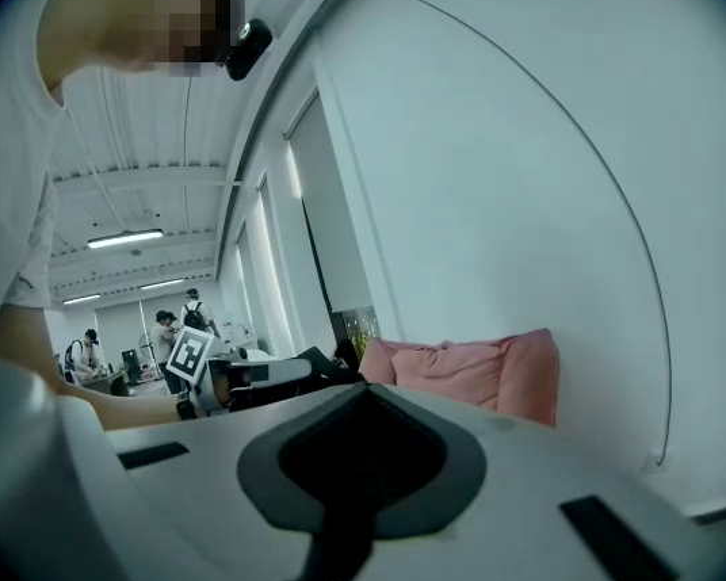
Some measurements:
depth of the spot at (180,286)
3.71 m

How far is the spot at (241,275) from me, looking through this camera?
3.51 m

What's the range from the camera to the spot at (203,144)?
1.55 m

